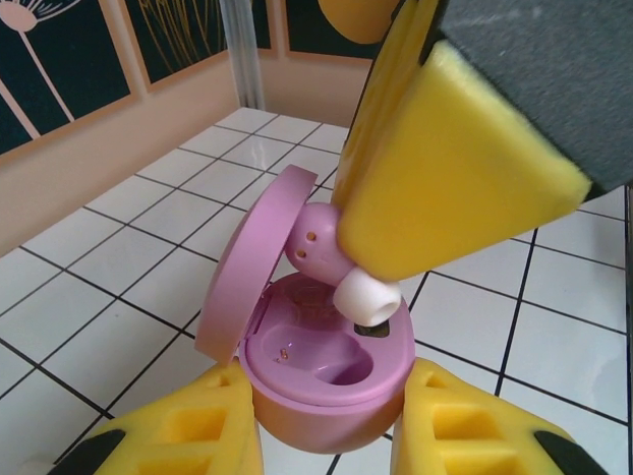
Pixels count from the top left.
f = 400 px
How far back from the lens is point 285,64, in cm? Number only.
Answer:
81.2
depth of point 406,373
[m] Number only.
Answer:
0.082
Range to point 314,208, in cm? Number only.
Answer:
7.9
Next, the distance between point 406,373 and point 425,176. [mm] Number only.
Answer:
41
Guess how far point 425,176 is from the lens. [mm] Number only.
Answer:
65
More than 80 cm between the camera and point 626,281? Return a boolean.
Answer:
False
